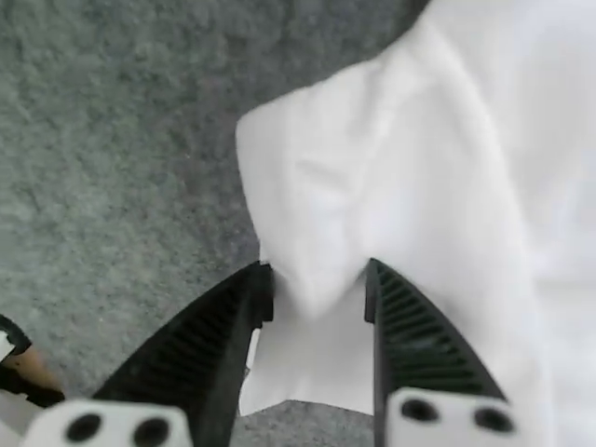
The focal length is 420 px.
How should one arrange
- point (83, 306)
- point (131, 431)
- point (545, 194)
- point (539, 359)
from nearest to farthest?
point (131, 431) → point (545, 194) → point (539, 359) → point (83, 306)

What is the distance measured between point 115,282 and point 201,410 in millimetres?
77

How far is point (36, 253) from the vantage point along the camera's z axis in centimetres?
14.2

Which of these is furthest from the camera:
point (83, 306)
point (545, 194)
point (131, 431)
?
point (83, 306)

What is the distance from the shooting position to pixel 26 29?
0.101 m

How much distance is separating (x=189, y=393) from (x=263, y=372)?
2.63 inches

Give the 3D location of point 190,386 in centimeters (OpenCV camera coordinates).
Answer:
(-2.1, 3.4, 8.6)

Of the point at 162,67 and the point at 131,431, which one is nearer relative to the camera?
the point at 131,431

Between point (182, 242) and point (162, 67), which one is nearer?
point (162, 67)

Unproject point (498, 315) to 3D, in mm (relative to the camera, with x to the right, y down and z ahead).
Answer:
(55, 25, 113)

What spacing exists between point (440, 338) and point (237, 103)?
7.1 centimetres

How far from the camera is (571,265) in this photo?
0.345 ft

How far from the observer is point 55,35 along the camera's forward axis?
0.100 metres

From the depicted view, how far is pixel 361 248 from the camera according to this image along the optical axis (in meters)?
0.114

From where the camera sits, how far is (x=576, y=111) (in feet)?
0.287

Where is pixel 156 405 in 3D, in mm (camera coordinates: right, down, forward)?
(-25, 35, 80)

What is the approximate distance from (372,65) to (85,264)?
0.362 feet

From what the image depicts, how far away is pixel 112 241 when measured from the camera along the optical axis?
132 mm

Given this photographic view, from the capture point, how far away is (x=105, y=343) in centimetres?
16.2

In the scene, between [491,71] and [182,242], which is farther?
[182,242]

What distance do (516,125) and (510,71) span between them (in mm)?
12

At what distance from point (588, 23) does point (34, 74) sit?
0.124m

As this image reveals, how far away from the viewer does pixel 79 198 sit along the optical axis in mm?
126
